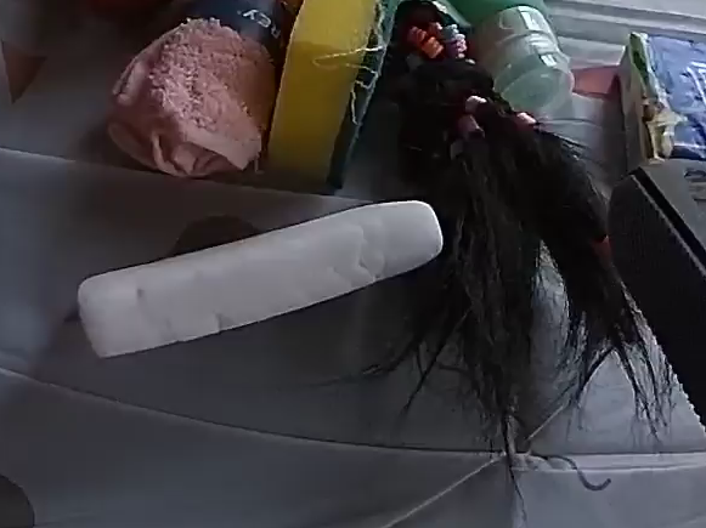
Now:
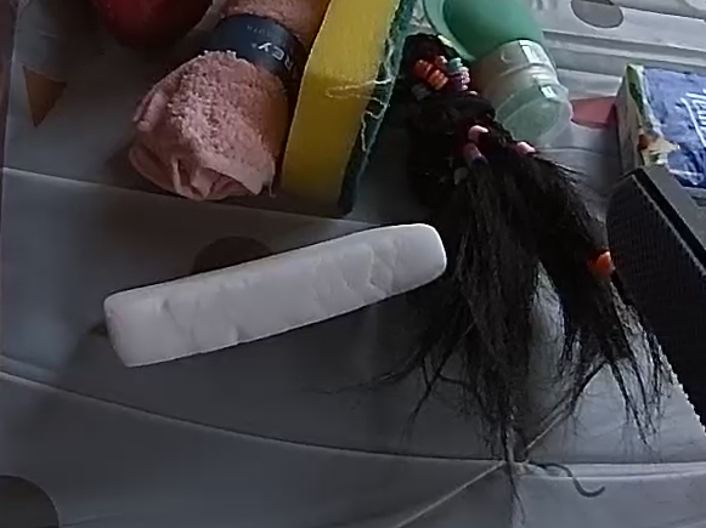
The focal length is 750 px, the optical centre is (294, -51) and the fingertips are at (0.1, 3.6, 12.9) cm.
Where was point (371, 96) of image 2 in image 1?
[361, 65]
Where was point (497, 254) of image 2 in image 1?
[495, 236]
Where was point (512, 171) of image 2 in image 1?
[510, 146]
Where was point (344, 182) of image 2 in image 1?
[333, 156]
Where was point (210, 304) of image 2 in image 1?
[187, 290]
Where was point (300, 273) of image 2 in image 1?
[283, 257]
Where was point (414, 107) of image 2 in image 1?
[407, 78]
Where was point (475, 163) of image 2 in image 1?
[472, 137]
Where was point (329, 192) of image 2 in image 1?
[318, 167]
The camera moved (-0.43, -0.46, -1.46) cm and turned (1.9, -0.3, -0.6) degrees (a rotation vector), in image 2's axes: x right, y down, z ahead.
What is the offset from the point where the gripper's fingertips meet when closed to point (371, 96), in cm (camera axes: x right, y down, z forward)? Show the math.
In image 1: (361, 65)
Lens distortion: small
With the camera's turn undone = (361, 65) rotated by (-1.9, 0.3, 0.6) degrees = (364, 91)
Parallax in x = 364 - 371 = -7 px, too small to triangulate
Depth by eye ~ 24.1 cm
Right of the camera = (x - centre x) * depth / focal length = (371 - 294) * 24.1 / 750 = 2.5 cm
Down from the camera = (y - centre y) * depth / focal length = (96 - (-51)) * 24.1 / 750 = 4.7 cm
From the fingertips = (right, down, depth) - fingertips = (2.5, 4.7, 24.1) - (0.1, 3.6, 12.9) = (2.4, 1.1, 11.2) cm
Between the fingers? no
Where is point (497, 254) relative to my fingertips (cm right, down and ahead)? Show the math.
In image 1: (495, 236)
Lens distortion: too large to triangulate
Depth by eye ~ 20.0 cm
Right of the camera ~ 5.9 cm
Down from the camera ~ 8.9 cm
From the fingertips = (right, down, depth) - fingertips = (5.9, 8.9, 20.0) - (0.1, 3.6, 12.9) = (5.8, 5.3, 7.1) cm
Between the fingers? no
